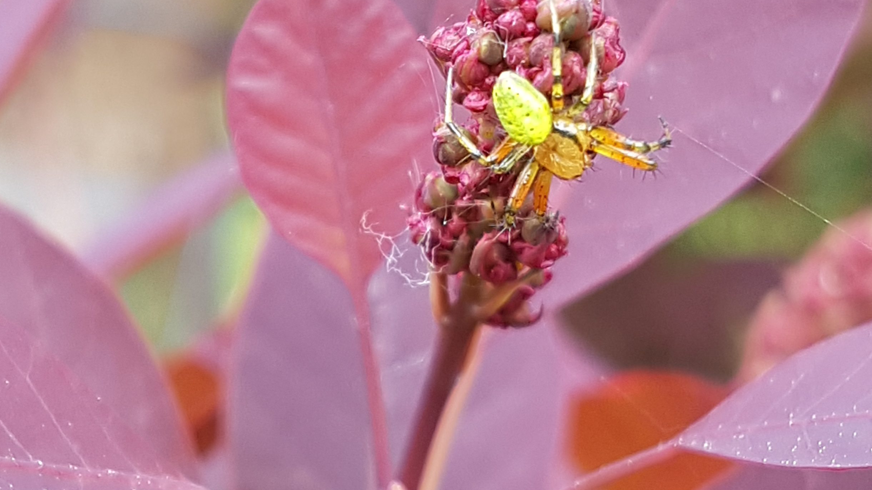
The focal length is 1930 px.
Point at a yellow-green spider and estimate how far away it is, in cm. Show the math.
Pixel: (548, 132)
Edges: (448, 132), (669, 132)
Apparent size = 669 - 448 = 221 px
Physical size ≈ 1.2 cm
Distance from the camera = focal length · physical size / apparent size = 1930 · 1.2 / 221 = 10.5 cm
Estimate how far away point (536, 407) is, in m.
0.148
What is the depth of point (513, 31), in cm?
10.8
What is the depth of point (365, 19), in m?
0.115
